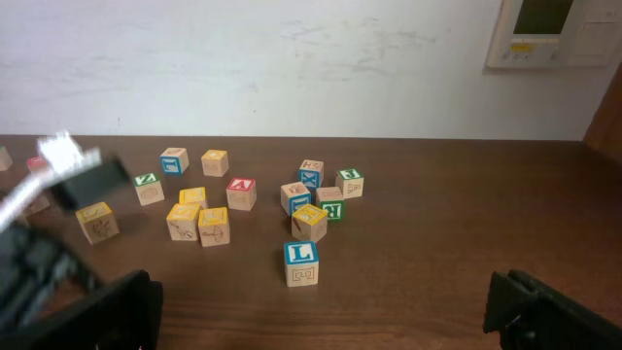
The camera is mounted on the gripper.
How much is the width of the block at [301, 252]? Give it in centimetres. 3 cm
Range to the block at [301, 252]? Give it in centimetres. 30 cm
